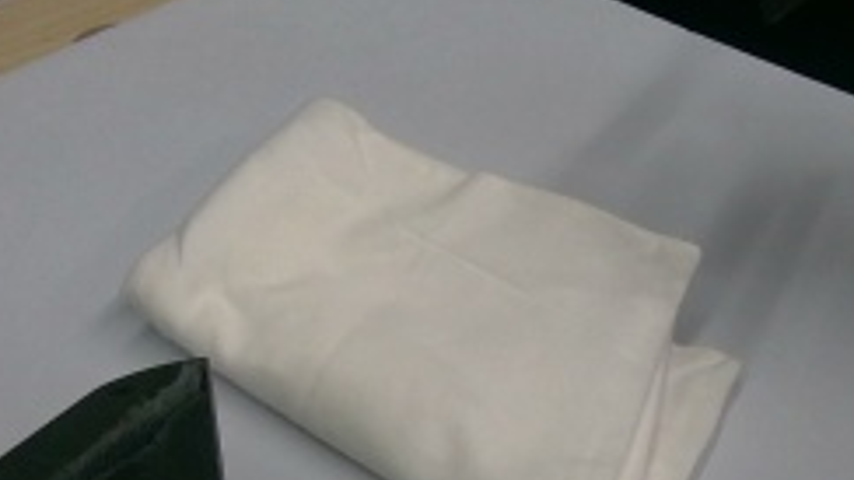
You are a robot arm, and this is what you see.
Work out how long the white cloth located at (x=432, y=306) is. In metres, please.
About 0.211 metres, I think.
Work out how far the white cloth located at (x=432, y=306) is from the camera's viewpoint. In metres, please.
It's roughly 0.290 metres from the lens.
